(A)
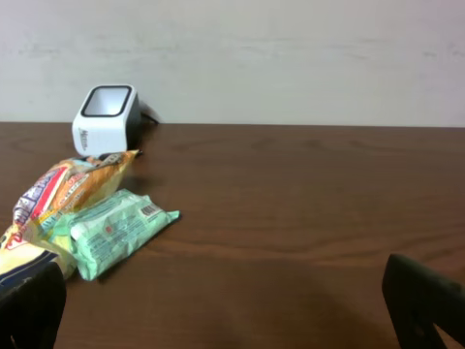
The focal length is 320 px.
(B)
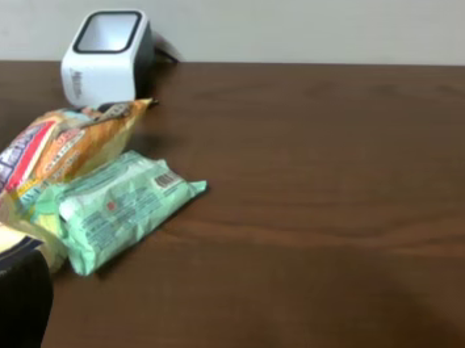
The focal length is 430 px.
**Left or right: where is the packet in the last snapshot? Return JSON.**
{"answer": "left"}

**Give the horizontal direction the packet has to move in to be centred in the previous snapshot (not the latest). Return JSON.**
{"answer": "right"}

